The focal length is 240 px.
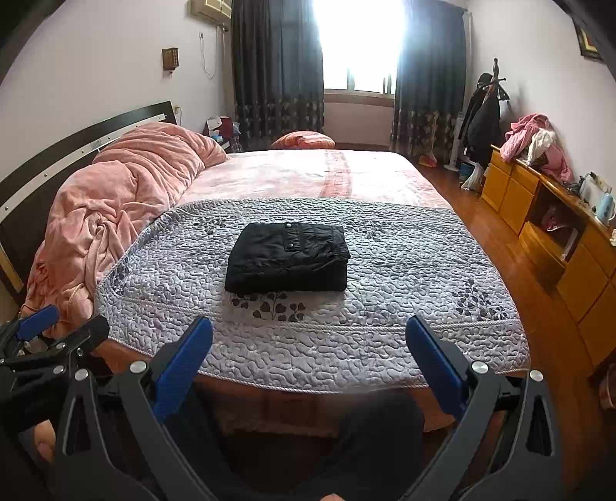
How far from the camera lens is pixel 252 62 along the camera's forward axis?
7.959 feet

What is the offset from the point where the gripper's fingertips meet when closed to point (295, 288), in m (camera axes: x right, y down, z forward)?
(-0.038, 0.056, 0.465)

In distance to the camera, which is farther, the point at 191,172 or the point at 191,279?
the point at 191,172

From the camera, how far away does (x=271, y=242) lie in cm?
64.2

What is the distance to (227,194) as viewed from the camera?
1.109 meters

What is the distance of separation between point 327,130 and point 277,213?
9.077ft

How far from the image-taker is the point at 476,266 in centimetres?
66.3

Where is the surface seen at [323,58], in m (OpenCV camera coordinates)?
(0.200, -2.766, 2.510)

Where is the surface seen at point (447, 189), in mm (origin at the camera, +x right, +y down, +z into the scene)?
(1678, -762, 2444)

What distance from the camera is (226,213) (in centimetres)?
93.8

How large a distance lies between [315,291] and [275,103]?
10.542 ft

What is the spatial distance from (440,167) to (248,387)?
3846 mm

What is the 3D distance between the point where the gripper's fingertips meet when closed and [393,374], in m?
0.399

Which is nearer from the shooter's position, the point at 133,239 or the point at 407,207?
the point at 133,239

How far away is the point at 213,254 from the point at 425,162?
11.342ft

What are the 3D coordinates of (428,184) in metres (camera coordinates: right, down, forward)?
(0.693, -0.394, 1.209)

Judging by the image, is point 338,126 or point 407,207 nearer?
point 407,207

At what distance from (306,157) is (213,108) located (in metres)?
2.003

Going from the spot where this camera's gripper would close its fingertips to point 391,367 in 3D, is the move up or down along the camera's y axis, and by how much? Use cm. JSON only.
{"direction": "down", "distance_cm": 21.0}

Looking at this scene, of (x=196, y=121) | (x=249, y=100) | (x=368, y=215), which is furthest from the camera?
(x=249, y=100)

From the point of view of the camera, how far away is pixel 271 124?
120.76 inches

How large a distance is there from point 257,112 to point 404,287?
10.892ft

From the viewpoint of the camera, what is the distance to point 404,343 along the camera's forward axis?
490mm

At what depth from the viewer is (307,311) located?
563 mm

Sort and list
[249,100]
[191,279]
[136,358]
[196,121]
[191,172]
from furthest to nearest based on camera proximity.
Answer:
[249,100], [196,121], [191,172], [191,279], [136,358]

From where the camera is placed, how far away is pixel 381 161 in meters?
1.519

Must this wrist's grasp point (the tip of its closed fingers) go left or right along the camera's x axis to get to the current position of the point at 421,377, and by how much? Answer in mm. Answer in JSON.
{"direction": "right", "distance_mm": 229}
